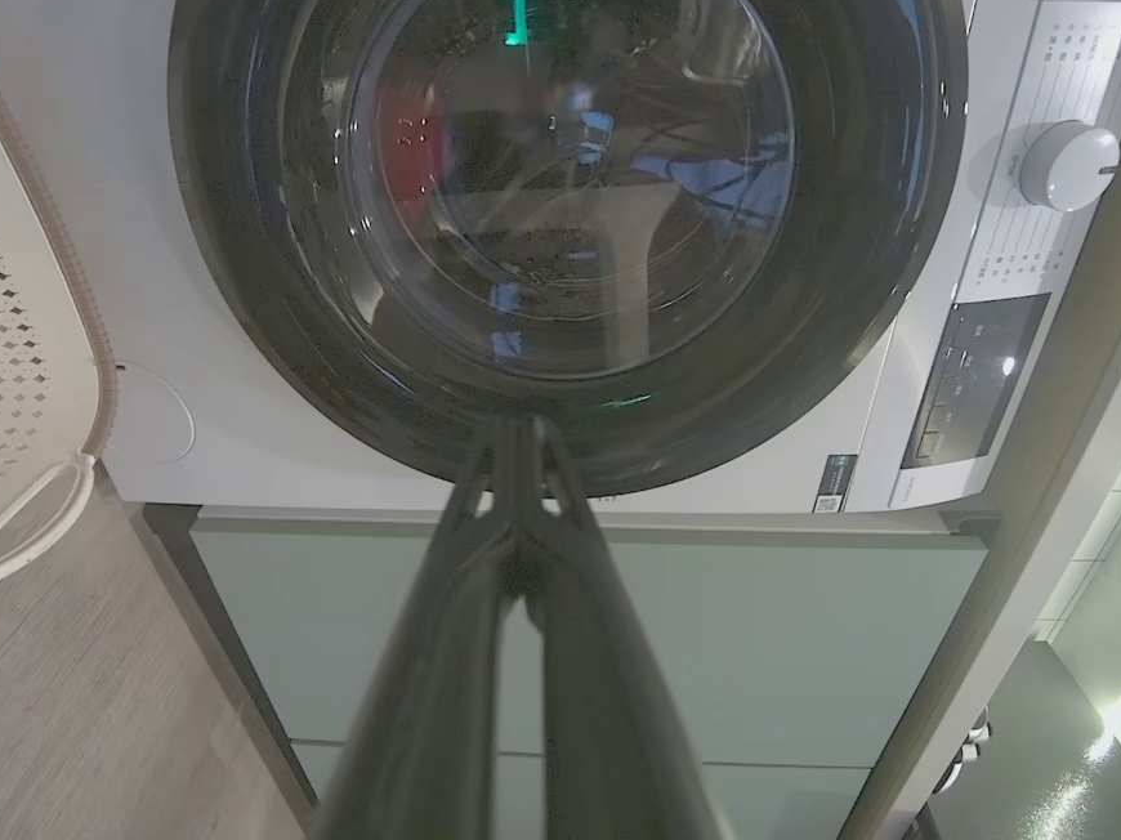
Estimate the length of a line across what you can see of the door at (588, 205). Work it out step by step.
Real size ≈ 48.5 cm
Edges: (186, 205), (946, 205)
Size in the image = 946 - 186 = 760 px
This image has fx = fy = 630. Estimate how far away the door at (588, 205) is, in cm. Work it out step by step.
Distance = focal length * real size / size in the image = 630 * 48.5 / 760 = 40.2 cm
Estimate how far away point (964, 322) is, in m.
0.467
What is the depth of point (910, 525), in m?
0.584
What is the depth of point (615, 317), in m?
0.479
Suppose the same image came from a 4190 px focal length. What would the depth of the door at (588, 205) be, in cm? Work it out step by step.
Distance = focal length * real size / size in the image = 4190 * 48.5 / 760 = 267.4 cm
